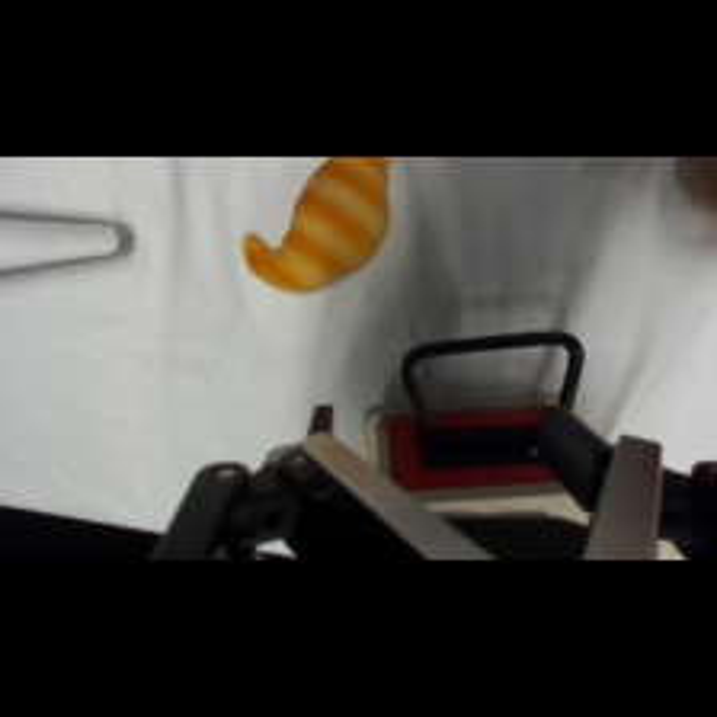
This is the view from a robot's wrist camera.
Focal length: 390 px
Measured from the camera, the closer of the striped orange croissant toy at (324, 225) and point (433, 363) is the striped orange croissant toy at (324, 225).
The picture puts point (625, 366) at a depth of 27 centimeters.
Looking at the drawer at (475, 446) and point (30, 382), the camera sits closer to the drawer at (475, 446).
The estimated depth of point (206, 372) from the camera is 28 centimeters.
Looking through the camera, point (638, 216) is about 24 centimeters away.
Point (59, 324) lies at roughly 27 centimeters from the camera.
From where the picture was taken, point (68, 443) is about 30 centimeters away.
The straight-line distance between the striped orange croissant toy at (324, 225) and the drawer at (475, 446) is 16 centimeters.
